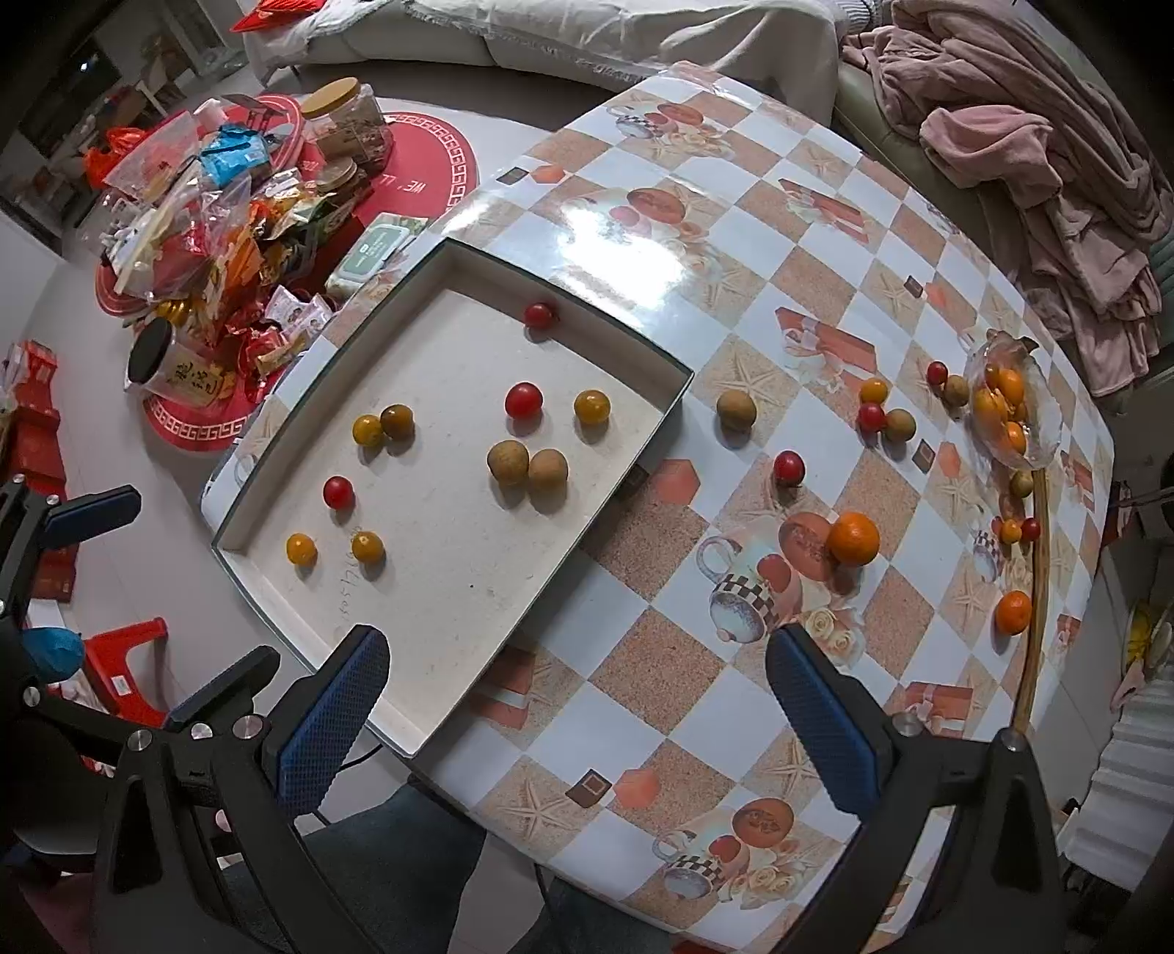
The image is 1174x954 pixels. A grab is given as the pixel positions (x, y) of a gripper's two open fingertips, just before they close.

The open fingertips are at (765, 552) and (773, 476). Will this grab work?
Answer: No

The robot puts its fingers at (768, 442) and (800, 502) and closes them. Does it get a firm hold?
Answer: Yes

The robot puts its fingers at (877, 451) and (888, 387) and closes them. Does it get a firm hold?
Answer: Yes

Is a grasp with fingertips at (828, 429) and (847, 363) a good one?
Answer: No

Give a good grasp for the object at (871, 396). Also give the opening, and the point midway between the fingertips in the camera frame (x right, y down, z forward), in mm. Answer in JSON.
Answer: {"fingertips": [[845, 432], [911, 410]], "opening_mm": 76, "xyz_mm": [231, -61, 283]}

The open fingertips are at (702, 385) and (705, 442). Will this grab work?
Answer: No

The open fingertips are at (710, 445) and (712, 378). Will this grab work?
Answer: No

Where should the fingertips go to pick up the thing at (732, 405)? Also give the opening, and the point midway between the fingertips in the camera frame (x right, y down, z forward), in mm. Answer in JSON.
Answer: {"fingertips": [[731, 387], [734, 443]], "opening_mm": 41, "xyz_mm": [105, -58, 287]}

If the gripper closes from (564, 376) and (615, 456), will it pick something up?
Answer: Yes

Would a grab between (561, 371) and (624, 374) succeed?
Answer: No

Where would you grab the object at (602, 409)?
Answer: [[560, 414], [625, 414]]

